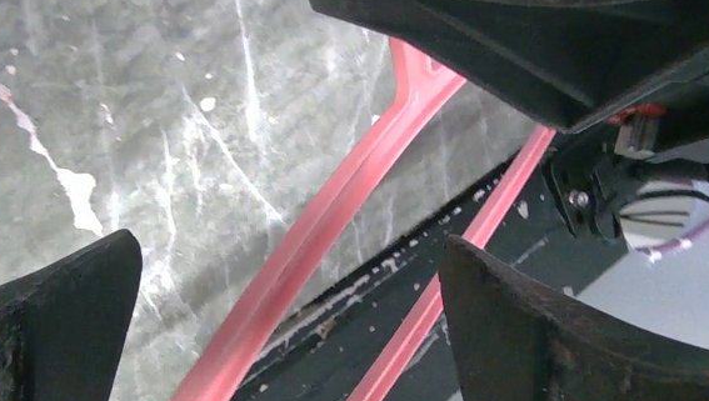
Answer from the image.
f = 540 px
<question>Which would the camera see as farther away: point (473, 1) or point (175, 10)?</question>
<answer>point (175, 10)</answer>
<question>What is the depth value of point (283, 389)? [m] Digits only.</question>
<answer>0.333</answer>
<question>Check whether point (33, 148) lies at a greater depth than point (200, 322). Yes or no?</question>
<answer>No.</answer>
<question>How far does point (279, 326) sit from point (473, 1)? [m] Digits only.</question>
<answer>0.250</answer>
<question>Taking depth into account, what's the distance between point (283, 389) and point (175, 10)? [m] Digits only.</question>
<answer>0.230</answer>
